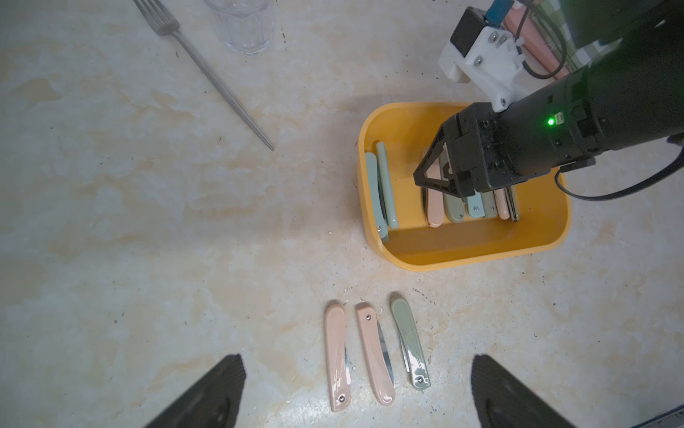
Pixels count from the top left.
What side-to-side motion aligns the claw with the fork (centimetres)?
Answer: 20.6 cm to the left
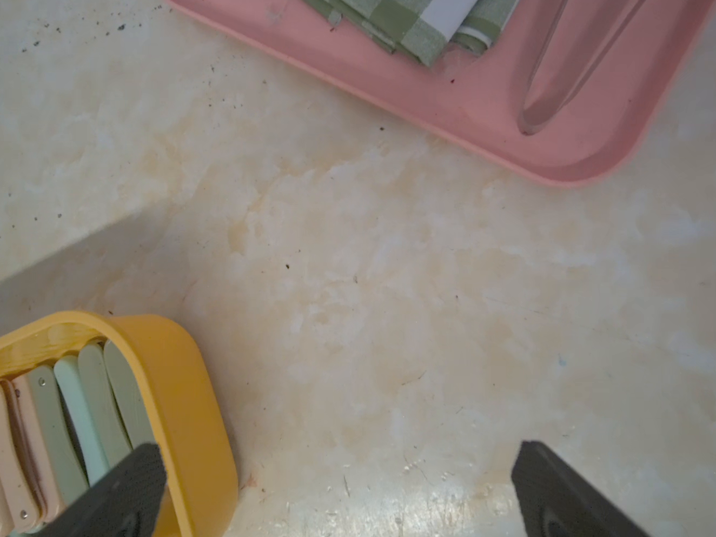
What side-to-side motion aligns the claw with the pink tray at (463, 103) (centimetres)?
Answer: 6.2 cm to the right
